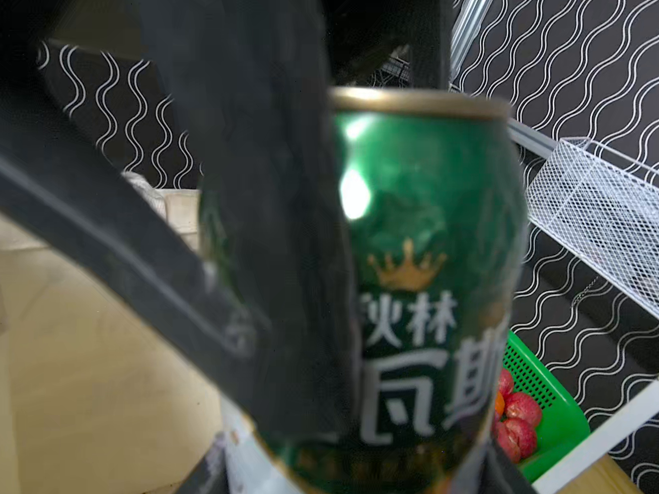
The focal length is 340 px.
How far back from the lens is the surface at (618,244)? Tell me briefly.
Its depth is about 382 mm.

How far back from the lens is the surface at (586,147)? Tell me briefly.
Its depth is about 539 mm.

How far back from the lens is the surface at (644,245)? Tell me briefly.
Its depth is about 362 mm.

